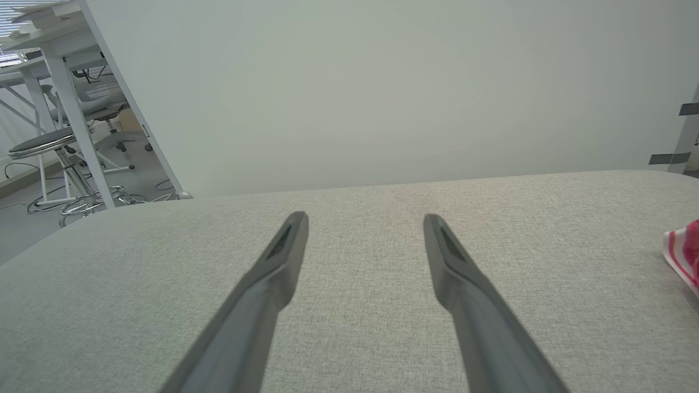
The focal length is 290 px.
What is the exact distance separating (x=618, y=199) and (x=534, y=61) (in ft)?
0.93

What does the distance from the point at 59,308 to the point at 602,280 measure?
0.55m

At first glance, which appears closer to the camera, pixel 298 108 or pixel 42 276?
pixel 42 276

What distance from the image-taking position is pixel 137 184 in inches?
75.86

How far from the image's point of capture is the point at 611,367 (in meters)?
0.17

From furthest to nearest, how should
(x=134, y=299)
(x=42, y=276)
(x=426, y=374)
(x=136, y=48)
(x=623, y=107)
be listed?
(x=136, y=48) → (x=623, y=107) → (x=42, y=276) → (x=134, y=299) → (x=426, y=374)

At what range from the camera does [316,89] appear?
614 millimetres

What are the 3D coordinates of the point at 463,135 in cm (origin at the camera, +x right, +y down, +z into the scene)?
(23.1, -12.2, 58.3)

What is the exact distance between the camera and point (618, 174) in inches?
14.67

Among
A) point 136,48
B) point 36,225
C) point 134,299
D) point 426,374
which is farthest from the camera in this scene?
point 36,225

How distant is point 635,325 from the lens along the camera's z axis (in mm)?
192

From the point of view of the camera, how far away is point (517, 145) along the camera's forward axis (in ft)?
1.85

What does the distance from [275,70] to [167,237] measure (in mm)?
396

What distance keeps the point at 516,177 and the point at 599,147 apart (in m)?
0.27

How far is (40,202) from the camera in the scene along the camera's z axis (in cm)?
191.0

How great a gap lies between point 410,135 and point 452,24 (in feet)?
0.70

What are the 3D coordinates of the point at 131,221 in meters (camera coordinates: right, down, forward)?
(-0.373, 0.042, 0.496)

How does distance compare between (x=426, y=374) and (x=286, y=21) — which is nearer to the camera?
(x=426, y=374)

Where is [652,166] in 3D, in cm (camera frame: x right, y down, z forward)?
(56.8, -5.7, 51.4)

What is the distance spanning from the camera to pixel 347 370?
0.670 feet

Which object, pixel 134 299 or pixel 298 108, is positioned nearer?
pixel 134 299

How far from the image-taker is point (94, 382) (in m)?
0.23

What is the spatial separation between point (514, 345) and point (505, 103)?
0.57 metres
